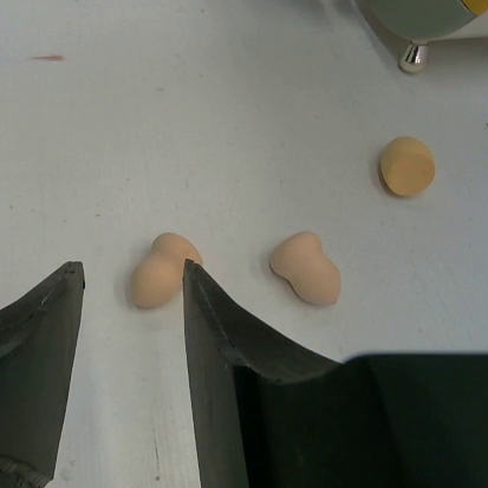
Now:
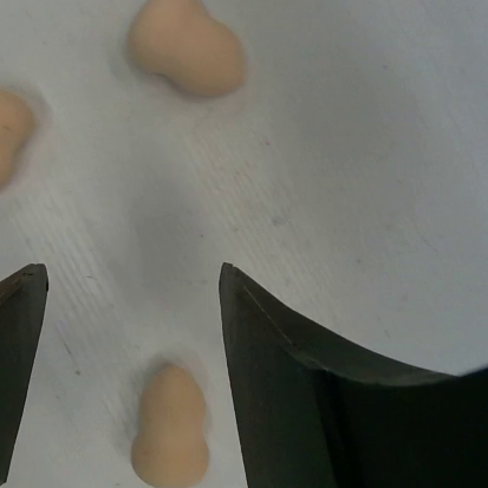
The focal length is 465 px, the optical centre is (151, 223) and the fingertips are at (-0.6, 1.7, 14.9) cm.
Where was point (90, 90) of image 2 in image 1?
[234, 273]
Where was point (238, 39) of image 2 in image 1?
[339, 276]
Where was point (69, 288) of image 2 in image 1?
[175, 404]
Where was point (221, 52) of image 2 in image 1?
[327, 279]
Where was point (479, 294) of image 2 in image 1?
out of view
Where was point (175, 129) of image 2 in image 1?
[281, 318]
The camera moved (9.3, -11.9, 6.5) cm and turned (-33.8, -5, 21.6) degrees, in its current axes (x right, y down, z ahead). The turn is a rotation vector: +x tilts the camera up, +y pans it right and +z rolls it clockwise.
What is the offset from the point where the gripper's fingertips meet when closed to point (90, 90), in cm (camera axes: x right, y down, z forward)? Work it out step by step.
In image 1: (234, 273)
Lens distortion: small
Corrected for the turn = (234, 273) rotated by (33.8, 5, -21.6) degrees = (249, -68)
Disparity in x = 249 − 90 = 159 px
Pixels from centre = 249 − 151 = 98 px
Depth = (focal length × move right − pixels from centre × move ahead) ÷ disparity = (465 × 9.3 − 98 × 6.5) ÷ 159 = (4324.5 − 637) ÷ 159 = 3687.5 ÷ 159 = 23.2 cm
Right of the camera = (x − centre x) × depth ÷ focal length = (90 − 151) × 23.2 ÷ 465 = -3.0 cm
Down from the camera = (y − centre y) × depth ÷ focal length = (90 − 223) × 23.2 ÷ 465 = -6.6 cm
From the fingertips = (right, down, depth) − fingertips = (-3.0, -6.6, 23.2) − (-0.6, 1.7, 14.9) = (-2.4, -8.3, 8.3) cm
Would closing now pinch that exact spot? no
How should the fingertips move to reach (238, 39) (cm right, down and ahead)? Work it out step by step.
In image 1: (339, 276)
Lens distortion: small
Corrected for the turn = (339, 276) rotated by (33.8, 5, -21.6) degrees = (374, -120)
Disparity in y = -120 − 39 = -159 px
Pixels from centre = -120 − 223 = -343 px
Depth = (focal length × move down − pixels from centre × move ahead) ÷ disparity = (465 × (-11.9) − (-343) × 6.5) ÷ (-159) = (-5533.5 − (-2229.5)) ÷ (-159) = -3304 ÷ (-159) = 20.8 cm
Right of the camera = (x − centre x) × depth ÷ focal length = (238 − 151) × 20.8 ÷ 465 = 3.9 cm
Down from the camera = (y − centre y) × depth ÷ focal length = (39 − 223) × 20.8 ÷ 465 = -8.2 cm
From the fingertips = (right, down, depth) − fingertips = (3.9, -8.2, 20.8) − (-0.6, 1.7, 14.9) = (4.5, -9.9, 5.9) cm
Would closing now pinch that exact spot? no
